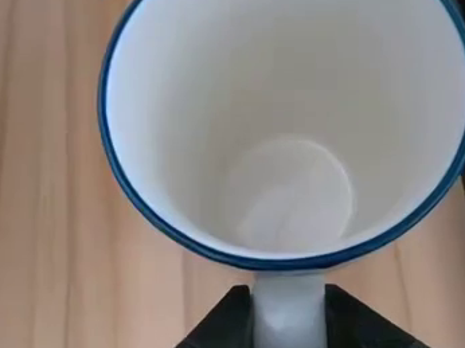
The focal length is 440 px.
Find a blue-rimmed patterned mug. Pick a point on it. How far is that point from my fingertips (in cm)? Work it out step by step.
Where the fingertips would meet: pixel (288, 301), depth ≈ 10.9 cm
Blue-rimmed patterned mug: pixel (288, 89), depth ≈ 14.0 cm
Forward = object depth − fingertip depth = 14.0 − 10.9 = 3.1 cm
Right of the fingertips ≈ 0.3 cm
Down from the fingertips ≈ -6.3 cm
Distance = √(forward² + right² + down²) = √(3.1² + 0.3² + (-6.3)²) = 7.0 cm
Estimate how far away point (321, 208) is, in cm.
15.1
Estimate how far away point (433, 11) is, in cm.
10.4
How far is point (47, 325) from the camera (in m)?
0.204
